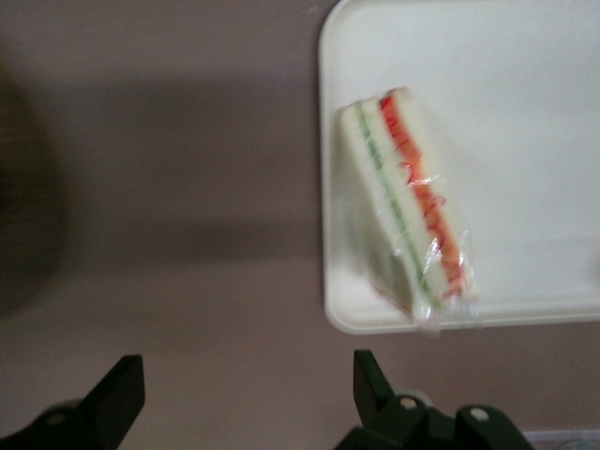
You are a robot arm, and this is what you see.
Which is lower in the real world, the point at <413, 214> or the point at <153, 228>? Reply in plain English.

The point at <153, 228> is lower.

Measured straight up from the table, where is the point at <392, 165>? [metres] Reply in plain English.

It's 0.064 meters up.

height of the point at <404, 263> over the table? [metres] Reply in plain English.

It's 0.090 meters up.

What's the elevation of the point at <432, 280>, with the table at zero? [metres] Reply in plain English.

Its height is 0.097 meters.

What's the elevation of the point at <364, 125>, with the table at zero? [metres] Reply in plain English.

It's 0.046 meters up.

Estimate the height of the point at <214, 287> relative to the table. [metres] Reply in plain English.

It's 0.000 meters up.

